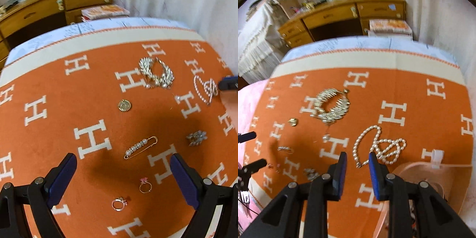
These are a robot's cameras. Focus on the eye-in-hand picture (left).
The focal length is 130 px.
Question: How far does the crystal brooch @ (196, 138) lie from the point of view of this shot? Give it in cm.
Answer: 16.9 centimeters.

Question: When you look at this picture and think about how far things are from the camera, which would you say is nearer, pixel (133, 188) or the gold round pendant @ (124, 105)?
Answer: Pixel (133, 188).

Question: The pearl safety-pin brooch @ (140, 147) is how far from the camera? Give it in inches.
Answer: 6.7 inches.

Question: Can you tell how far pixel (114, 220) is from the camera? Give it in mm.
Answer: 130 millimeters.

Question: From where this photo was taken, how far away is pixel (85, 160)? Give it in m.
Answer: 0.160 meters.

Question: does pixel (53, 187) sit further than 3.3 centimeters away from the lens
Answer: Yes.

